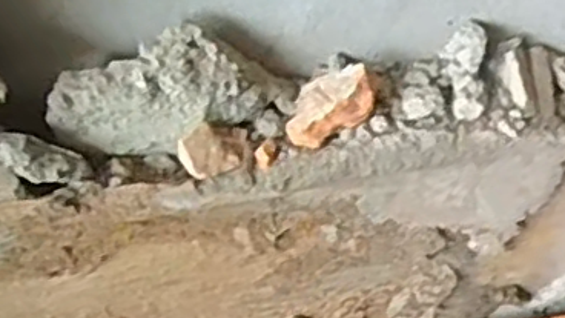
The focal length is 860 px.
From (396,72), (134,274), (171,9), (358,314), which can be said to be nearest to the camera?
(171,9)

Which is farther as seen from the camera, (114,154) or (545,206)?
(545,206)

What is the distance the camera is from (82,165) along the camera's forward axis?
14.60 inches

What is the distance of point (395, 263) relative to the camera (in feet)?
1.591

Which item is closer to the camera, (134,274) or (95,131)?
(95,131)

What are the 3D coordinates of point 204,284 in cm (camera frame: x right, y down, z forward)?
(-4.3, 7.0, 47.4)

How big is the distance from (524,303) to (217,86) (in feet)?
0.943

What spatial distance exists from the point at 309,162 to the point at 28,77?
0.129 m

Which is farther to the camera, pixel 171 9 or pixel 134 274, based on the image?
pixel 134 274

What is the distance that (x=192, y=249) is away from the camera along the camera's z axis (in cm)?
44.3

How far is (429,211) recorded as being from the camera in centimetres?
44.8

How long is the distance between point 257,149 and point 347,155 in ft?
0.135

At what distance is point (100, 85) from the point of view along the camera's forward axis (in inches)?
13.99

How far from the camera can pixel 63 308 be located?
0.468 meters

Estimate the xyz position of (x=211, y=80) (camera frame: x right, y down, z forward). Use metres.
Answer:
(-0.030, -0.033, 0.364)

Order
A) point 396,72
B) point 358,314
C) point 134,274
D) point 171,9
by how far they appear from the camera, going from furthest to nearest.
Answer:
1. point 358,314
2. point 134,274
3. point 396,72
4. point 171,9

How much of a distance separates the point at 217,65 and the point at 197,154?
0.135 feet

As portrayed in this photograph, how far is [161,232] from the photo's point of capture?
423mm

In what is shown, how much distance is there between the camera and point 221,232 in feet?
1.420

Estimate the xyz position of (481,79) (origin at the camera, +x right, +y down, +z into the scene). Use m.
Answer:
(0.094, -0.037, 0.408)

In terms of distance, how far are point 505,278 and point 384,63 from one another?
0.615ft

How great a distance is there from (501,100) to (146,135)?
16.5cm

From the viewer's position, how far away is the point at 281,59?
0.397 meters
